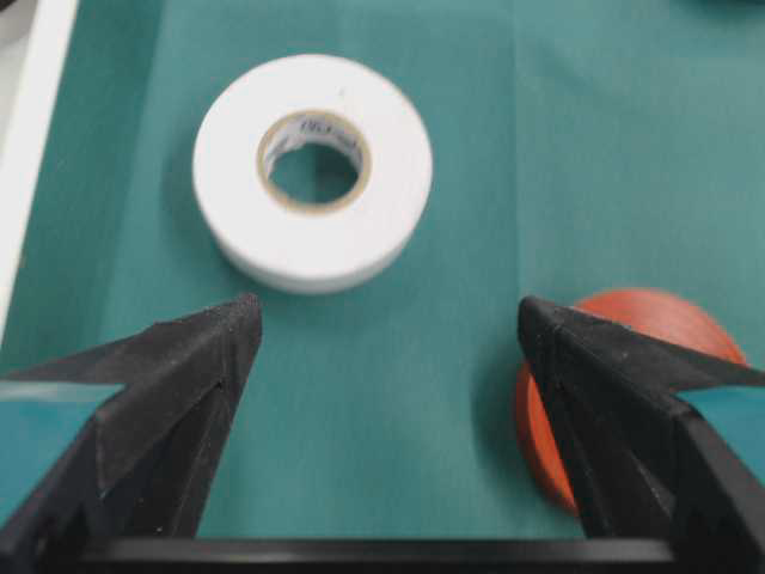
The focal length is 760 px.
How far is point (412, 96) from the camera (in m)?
0.27
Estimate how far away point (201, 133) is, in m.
0.24
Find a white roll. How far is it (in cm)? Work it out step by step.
Location: (293, 102)
Edge pixels: (313, 55), (313, 292)
Size in pixels = 292 - 55 = 237 px
Physical size: about 7.8 cm
Depth = focal length * physical size / size in pixels = 760 * 7.8 / 237 = 25.0 cm
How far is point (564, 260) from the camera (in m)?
0.26
